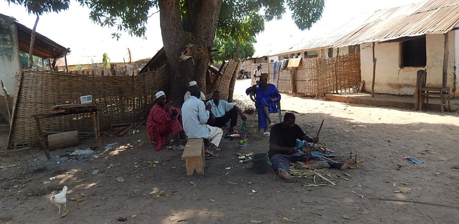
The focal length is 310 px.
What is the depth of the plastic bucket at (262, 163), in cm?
455.9
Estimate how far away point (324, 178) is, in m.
4.148
